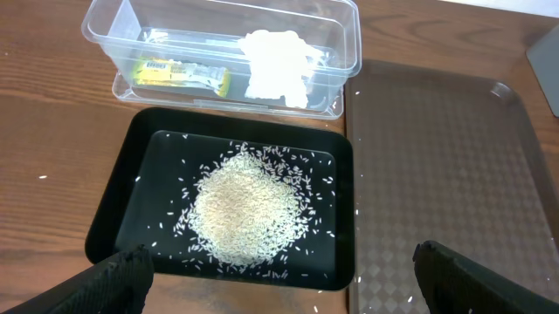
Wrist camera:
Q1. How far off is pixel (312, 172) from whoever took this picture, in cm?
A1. I'd estimate 37.6 cm.

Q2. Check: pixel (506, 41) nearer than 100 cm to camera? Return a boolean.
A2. True

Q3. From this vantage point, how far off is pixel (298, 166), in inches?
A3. Pixel (298, 166) sits about 14.9 in away.

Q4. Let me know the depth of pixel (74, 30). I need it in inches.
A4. I'd estimate 17.2 in.

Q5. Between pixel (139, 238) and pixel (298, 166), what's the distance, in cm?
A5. Roughly 20.7 cm.

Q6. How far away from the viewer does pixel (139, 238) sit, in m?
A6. Around 0.316 m.

